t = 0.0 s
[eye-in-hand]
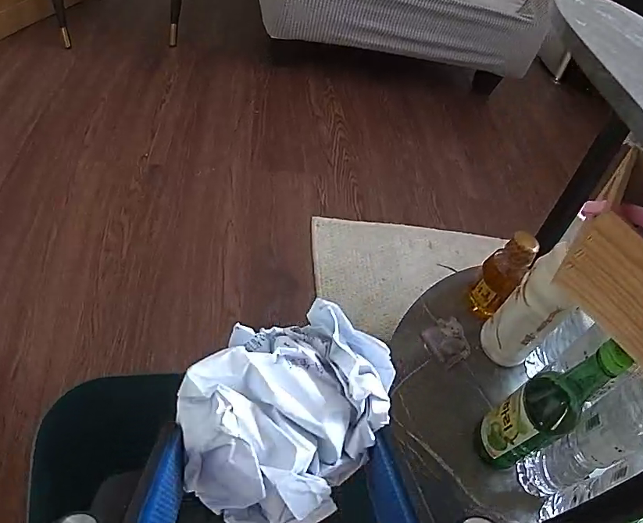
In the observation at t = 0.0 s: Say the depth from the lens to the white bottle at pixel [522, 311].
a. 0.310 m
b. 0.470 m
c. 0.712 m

b

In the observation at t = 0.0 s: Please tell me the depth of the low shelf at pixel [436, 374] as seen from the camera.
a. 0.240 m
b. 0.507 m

b

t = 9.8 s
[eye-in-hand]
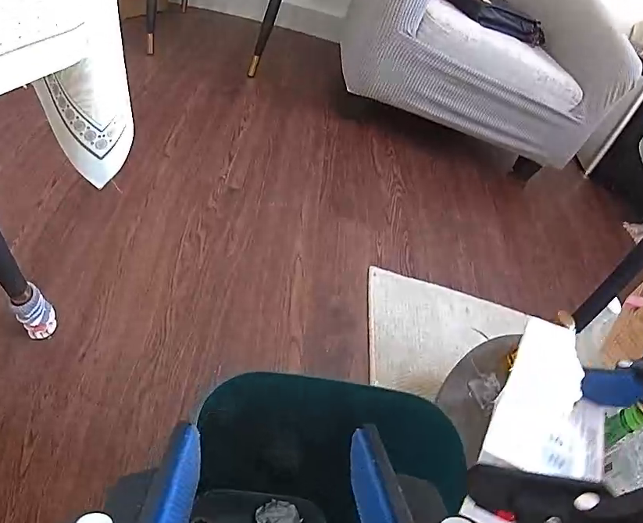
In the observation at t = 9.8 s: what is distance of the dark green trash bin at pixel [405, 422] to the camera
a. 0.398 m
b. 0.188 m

a

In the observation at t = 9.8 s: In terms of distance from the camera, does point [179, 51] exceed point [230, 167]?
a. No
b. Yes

b

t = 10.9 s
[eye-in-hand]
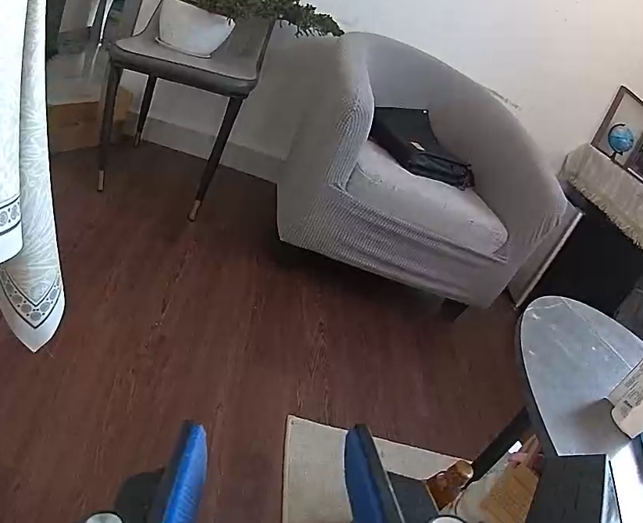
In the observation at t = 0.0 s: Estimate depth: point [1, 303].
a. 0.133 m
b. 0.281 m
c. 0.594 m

c

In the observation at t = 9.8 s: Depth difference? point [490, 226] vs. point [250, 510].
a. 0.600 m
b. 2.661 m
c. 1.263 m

a

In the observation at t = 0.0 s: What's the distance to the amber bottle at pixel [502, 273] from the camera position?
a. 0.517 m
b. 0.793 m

a

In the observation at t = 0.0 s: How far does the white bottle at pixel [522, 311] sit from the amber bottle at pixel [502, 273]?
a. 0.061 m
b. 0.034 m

a

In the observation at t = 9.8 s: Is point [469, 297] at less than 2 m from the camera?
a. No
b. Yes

b

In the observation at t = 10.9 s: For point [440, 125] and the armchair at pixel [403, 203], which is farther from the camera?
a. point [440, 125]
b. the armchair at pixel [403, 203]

a

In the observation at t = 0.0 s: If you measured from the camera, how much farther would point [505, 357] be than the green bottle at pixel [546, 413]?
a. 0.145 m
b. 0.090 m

a

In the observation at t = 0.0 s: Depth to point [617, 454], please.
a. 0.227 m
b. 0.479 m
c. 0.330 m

c

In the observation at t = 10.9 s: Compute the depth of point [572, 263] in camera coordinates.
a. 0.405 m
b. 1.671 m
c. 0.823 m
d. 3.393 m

b

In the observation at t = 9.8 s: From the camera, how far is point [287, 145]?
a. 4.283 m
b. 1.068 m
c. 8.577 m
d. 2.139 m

b

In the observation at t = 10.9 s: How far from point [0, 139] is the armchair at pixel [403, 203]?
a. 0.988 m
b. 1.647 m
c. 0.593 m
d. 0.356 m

a

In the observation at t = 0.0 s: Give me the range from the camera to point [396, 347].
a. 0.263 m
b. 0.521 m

b

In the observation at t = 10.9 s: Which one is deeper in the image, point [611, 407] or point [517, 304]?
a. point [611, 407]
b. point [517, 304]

b

